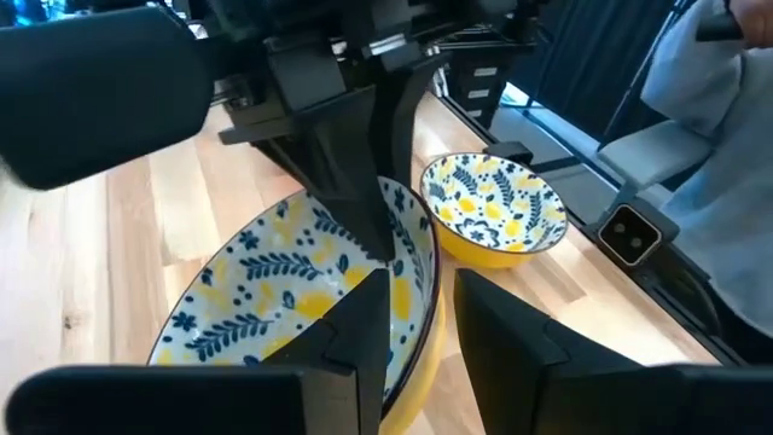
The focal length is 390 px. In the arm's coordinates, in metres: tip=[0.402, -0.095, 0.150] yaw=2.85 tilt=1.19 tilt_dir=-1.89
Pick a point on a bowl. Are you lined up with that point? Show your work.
Bowl: at (498, 209)
Where the gripper would land if lowered vertically: (423, 298)
Error right in the image ≈ 0.099 m
Error up in the image ≈ 0.208 m
Image right, in the arm's axes = (cos(yaw), sin(yaw)) = (cos(2.85), sin(2.85)) = (-0.958, 0.287)
Image up, in the arm's axes = (-sin(yaw), cos(yaw)) = (-0.287, -0.958)
Move = error right * image right + error up * image up = 0.099 * (-0.958, 0.287) + 0.208 * (-0.287, -0.958) = (-0.155, -0.171) m
New position = tip + move = (0.402, -0.095) + (-0.155, -0.171) = (0.247, -0.266) m
Distance to move = sqrt((-0.155)^2 + (-0.171)^2) = 0.231 m
Lined up (within 0.02 m)? 0.231 >= 0.02, so no
